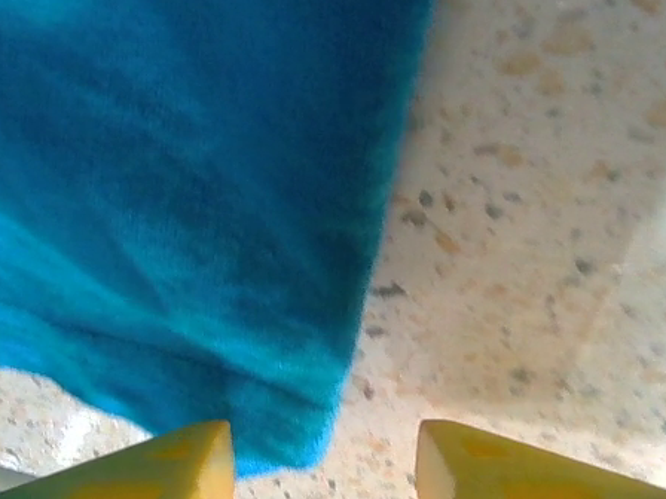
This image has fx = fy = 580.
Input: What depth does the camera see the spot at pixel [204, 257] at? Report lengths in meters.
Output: About 0.090 m from the camera.
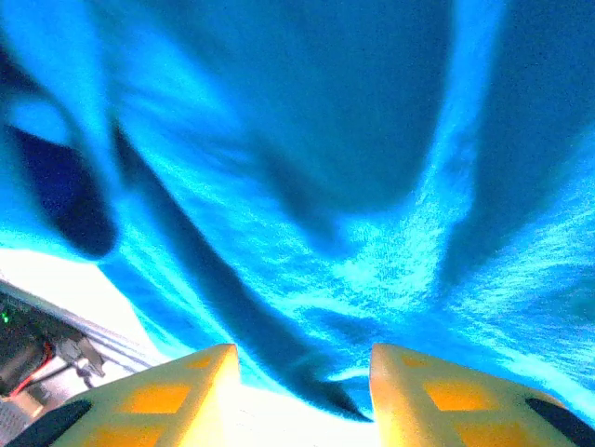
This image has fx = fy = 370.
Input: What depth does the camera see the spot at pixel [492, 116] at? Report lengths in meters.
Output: About 0.071 m from the camera.
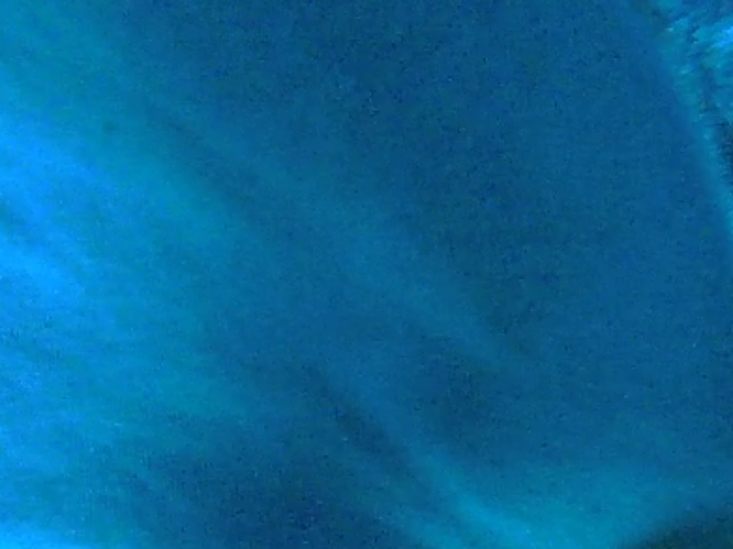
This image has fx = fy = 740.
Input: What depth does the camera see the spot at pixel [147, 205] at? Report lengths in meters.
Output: About 0.079 m from the camera.
